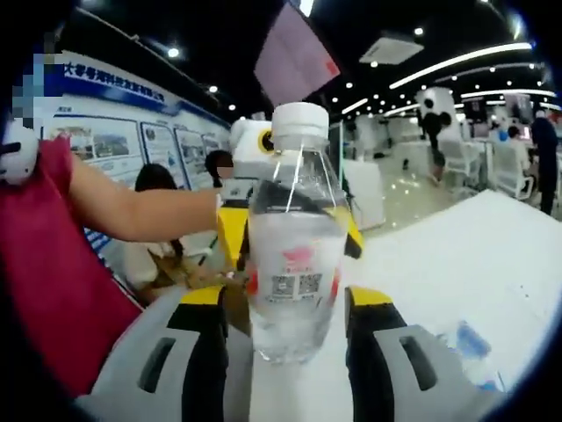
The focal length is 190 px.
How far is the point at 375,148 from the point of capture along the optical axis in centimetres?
465.4

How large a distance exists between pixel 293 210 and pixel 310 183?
1.7 centimetres

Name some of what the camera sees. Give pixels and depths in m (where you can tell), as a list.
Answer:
- red-and-white label (297,264): 0.081 m
- table (492,255)
- red shirt (44,272)

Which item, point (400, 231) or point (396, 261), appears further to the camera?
point (400, 231)

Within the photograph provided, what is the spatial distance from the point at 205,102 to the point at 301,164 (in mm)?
4024

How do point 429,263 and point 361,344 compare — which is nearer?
point 361,344

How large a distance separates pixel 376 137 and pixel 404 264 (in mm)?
5174

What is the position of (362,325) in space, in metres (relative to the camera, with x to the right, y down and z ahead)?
(0.033, 0.051, 0.063)

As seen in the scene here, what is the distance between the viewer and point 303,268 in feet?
0.269

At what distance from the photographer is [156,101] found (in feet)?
5.565

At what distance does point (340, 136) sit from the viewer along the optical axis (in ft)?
1.846

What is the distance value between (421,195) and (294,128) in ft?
11.427

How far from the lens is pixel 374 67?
279.9cm

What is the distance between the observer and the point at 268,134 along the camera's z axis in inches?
7.01

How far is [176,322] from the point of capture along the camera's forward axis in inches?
2.47

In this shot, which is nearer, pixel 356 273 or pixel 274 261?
pixel 274 261

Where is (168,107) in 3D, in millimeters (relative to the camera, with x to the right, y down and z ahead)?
(-1685, -1440, 2013)

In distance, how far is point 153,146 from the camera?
168.5 centimetres
